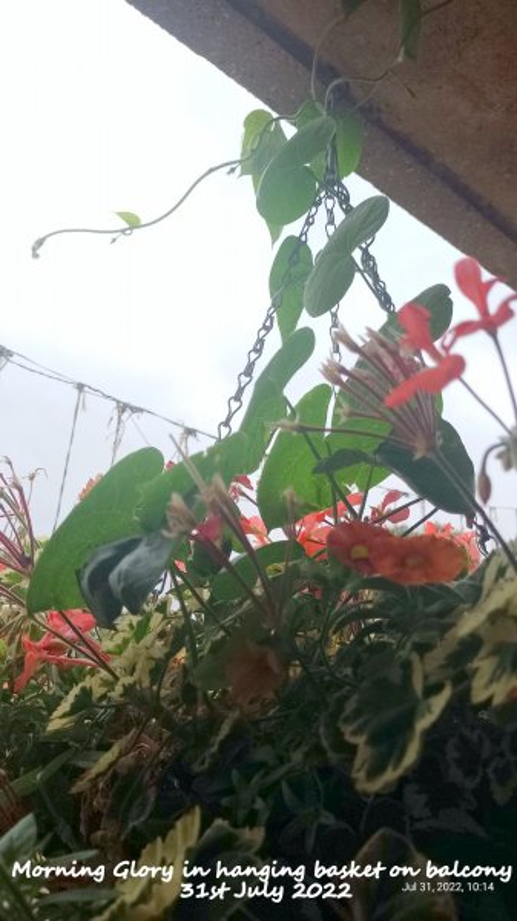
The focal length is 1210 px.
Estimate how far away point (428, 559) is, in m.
0.519
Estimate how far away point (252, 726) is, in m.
0.576
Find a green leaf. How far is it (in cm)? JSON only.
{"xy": [91, 531], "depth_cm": 61.5}
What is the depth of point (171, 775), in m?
0.591
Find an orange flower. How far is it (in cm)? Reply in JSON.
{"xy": [396, 554], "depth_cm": 51.9}
